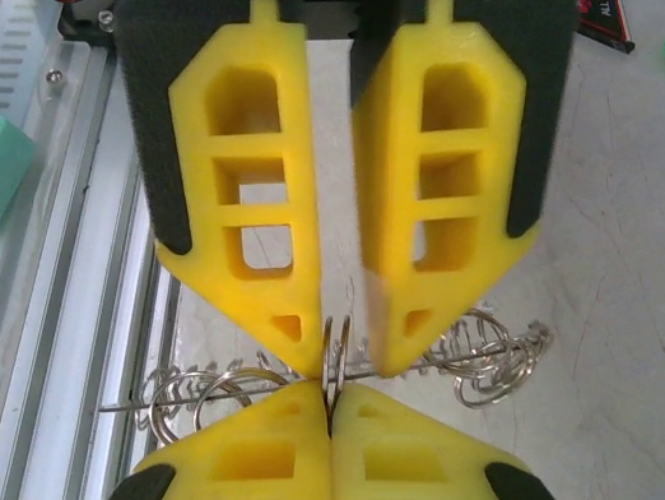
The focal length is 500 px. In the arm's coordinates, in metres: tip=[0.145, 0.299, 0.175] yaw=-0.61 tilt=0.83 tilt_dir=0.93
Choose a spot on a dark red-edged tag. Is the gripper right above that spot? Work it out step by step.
Dark red-edged tag: pixel (598, 8)
Where the gripper would land: (316, 415)
Offset right in the image ~ 0.182 m
Offset up in the image ~ 0.243 m
Image right, in the arm's axes = (cos(yaw), sin(yaw)) = (cos(-0.61), sin(-0.61)) = (0.820, -0.573)
Image up, in the arm's axes = (-sin(yaw), cos(yaw)) = (0.573, 0.820)
Move = offset right * image right + offset up * image up = 0.182 * (0.820, -0.573) + 0.243 * (0.573, 0.820) = (0.288, 0.095) m
New position = tip + move = (0.145, 0.299) + (0.288, 0.095) = (0.433, 0.394) m
Length of the move = sqrt(0.288**2 + 0.095**2) = 0.303 m
Lined up (within 0.02 m)? 0.303 >= 0.02, so no
